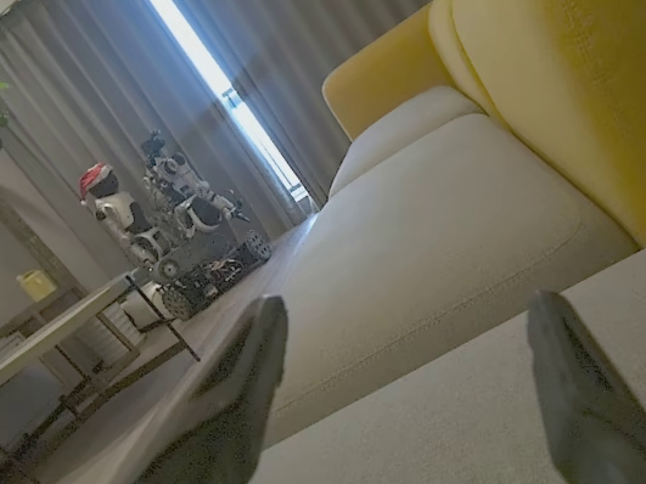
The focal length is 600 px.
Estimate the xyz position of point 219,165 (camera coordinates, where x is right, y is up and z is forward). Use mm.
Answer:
(-664, 495, 4059)

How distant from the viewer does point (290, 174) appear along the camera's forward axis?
4.022 metres

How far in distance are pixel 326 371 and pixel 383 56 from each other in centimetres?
243.4

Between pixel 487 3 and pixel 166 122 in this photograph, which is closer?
pixel 487 3

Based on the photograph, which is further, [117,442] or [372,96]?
[372,96]

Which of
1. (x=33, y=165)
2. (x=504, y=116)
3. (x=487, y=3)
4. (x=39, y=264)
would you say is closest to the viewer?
(x=487, y=3)

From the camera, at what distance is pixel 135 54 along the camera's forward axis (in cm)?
394.0

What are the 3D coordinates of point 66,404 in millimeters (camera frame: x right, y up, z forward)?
(-1254, -803, 3087)

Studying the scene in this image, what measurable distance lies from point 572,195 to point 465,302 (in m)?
0.214

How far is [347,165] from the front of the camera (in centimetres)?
217.4

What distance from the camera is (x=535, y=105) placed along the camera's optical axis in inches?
31.88

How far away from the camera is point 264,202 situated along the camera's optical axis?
408.3 centimetres

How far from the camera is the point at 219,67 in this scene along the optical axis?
3.886 meters

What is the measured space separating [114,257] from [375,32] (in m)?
2.257

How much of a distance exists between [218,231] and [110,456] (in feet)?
5.670

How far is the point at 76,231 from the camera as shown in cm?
425.3

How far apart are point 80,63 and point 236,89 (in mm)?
995

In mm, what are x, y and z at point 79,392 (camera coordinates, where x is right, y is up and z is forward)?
(-1237, -774, 3212)

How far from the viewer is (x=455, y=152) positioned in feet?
4.063

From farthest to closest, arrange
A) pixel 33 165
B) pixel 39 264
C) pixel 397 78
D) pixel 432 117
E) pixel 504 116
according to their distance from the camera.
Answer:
pixel 33 165
pixel 39 264
pixel 397 78
pixel 432 117
pixel 504 116

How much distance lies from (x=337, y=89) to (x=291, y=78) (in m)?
0.852

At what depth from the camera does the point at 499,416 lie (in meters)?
0.353

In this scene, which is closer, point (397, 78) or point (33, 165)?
point (397, 78)
